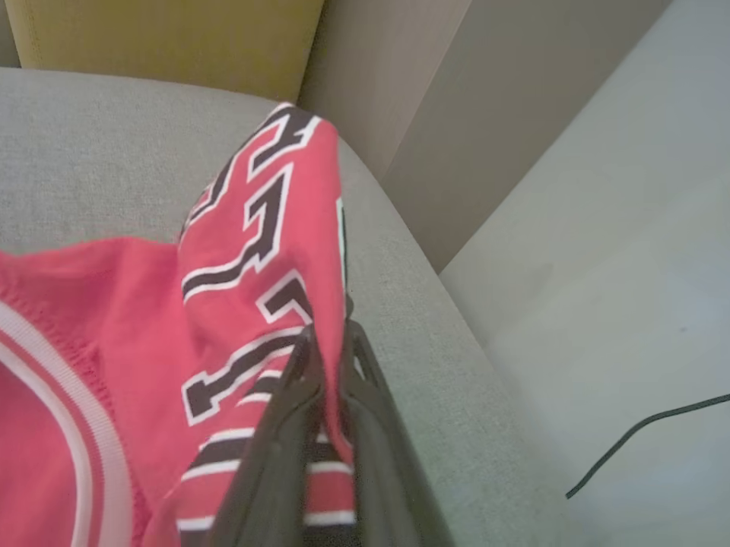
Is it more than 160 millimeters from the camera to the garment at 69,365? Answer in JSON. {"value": false}
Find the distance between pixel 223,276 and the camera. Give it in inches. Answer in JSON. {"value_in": 4.4}
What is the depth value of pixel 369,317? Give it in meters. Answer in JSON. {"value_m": 0.229}
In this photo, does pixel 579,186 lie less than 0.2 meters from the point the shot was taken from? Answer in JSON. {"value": false}
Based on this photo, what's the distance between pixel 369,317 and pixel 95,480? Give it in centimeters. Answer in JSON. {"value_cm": 15.8}
